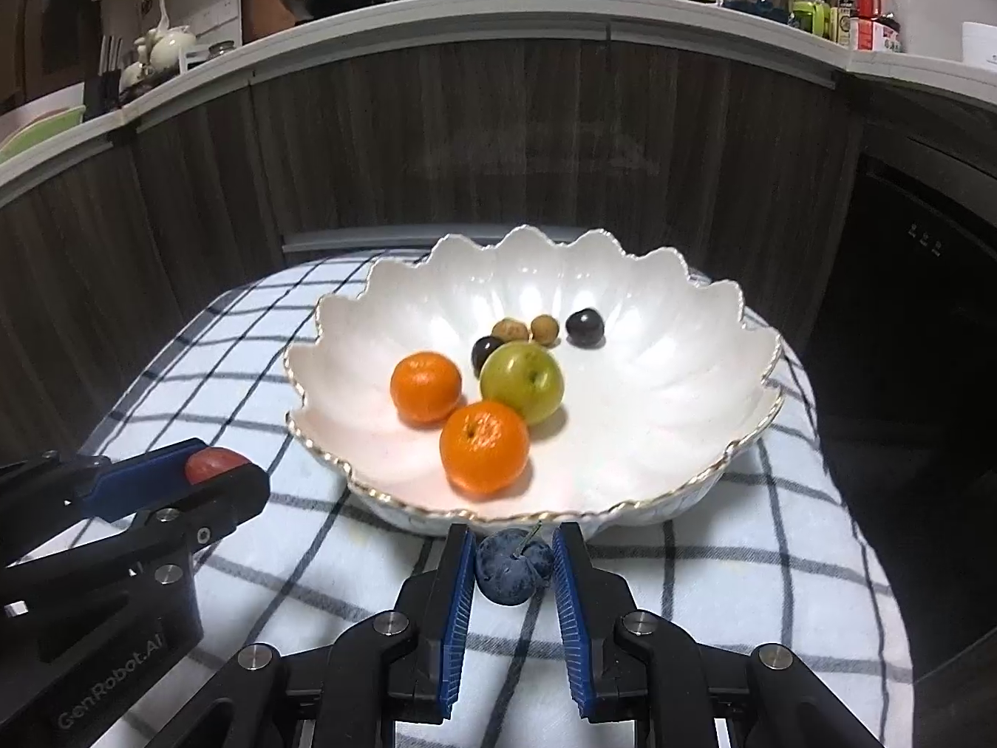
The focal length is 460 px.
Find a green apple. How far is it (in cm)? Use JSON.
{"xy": [521, 377], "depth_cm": 24.3}
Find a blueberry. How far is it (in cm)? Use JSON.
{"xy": [508, 574], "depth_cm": 11.1}
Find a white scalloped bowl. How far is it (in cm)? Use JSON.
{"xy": [673, 397], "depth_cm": 28.1}
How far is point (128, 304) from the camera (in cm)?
71.3
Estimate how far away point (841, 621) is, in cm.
16.2
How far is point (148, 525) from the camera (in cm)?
8.4
